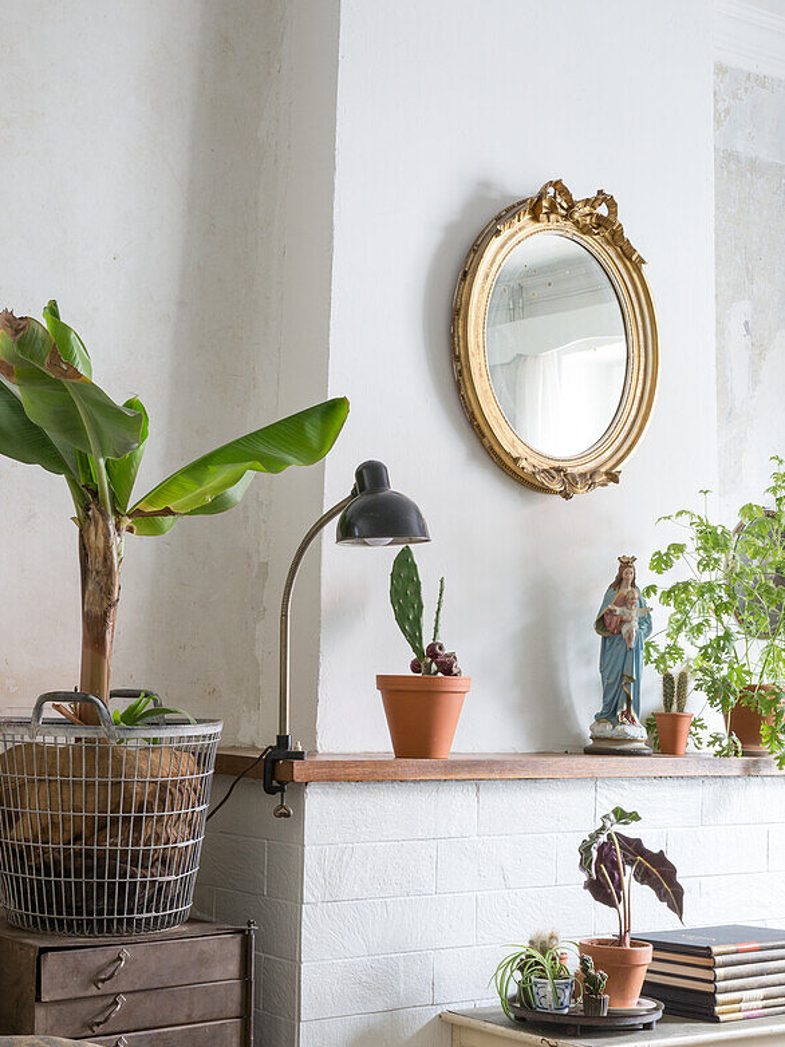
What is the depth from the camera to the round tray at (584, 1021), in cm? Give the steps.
Edges: (510, 1018), (662, 1016)
True size across the line of sight: about 27.9 cm
Size in pixels = sqrt((662 - 510)^2 + (1018 - 1016)^2) = 152 px
Focal length: about 1370 px
Distance = focal length * true size / size in pixels = 1370 * 27.9 / 152 = 251.5 cm
